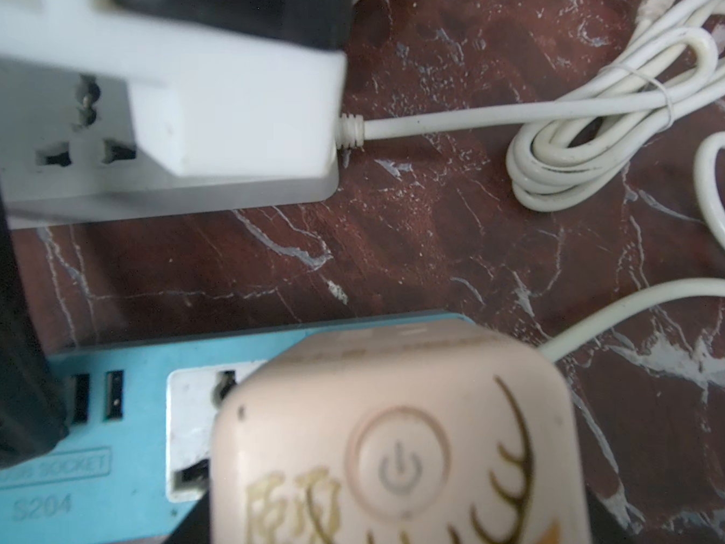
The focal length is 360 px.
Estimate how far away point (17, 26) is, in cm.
4.0
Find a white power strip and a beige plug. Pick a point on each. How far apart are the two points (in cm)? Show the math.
White power strip: pixel (75, 173), depth ≈ 11.8 cm
Beige plug: pixel (396, 445), depth ≈ 5.2 cm
Gap across the image ≈ 11.4 cm
Depth gap = 11.8 − 5.2 = 6.6 cm
Total distance = √(gap across the image² + depth gap²) = √(11.4² + 6.6²) = 13.2 cm
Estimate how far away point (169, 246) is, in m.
0.146
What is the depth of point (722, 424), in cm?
16.7
